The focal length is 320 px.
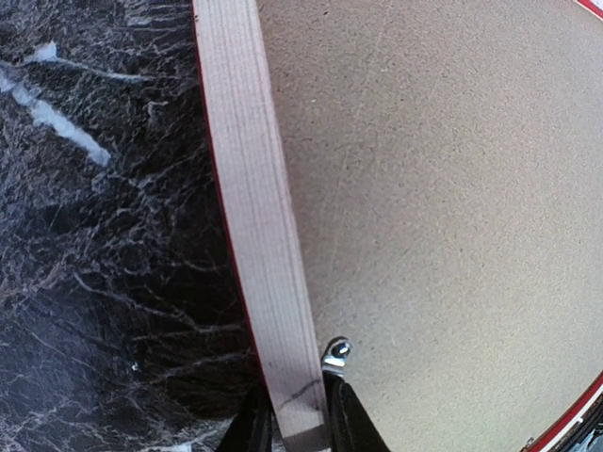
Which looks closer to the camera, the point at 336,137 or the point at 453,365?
the point at 336,137

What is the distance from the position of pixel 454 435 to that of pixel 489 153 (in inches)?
5.05

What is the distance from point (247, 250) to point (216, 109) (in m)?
0.03

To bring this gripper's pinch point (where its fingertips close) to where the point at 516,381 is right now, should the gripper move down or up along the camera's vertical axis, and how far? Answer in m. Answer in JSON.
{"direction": "down", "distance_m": 0.026}

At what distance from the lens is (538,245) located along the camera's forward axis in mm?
115

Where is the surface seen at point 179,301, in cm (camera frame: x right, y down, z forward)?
(-3.3, 2.1, 8.7)

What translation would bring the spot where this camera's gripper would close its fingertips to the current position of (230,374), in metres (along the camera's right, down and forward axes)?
(-0.023, -0.007, 0.002)

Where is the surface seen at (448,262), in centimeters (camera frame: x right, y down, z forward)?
(5.3, 1.2, 10.2)

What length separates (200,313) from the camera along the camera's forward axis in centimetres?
8.9

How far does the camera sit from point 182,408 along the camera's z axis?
92mm

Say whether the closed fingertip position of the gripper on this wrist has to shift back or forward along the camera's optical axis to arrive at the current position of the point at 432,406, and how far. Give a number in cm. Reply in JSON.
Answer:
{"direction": "forward", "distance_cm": 1.8}

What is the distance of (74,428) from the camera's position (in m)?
0.08

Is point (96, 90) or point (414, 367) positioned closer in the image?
point (96, 90)

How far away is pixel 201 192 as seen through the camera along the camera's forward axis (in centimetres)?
8.5

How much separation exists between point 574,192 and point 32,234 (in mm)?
225

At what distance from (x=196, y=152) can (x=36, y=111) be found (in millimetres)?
51

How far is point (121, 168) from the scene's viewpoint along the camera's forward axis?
0.08 metres

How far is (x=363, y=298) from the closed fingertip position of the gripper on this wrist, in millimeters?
38

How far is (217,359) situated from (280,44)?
9.4 cm

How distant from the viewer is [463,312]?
107 mm

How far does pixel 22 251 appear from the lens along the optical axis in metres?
0.07

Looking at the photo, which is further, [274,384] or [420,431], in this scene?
[420,431]

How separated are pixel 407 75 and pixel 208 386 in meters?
0.12

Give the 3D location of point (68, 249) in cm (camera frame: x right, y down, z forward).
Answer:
(-6.4, 0.6, 7.6)

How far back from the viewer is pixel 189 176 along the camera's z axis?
0.08 m
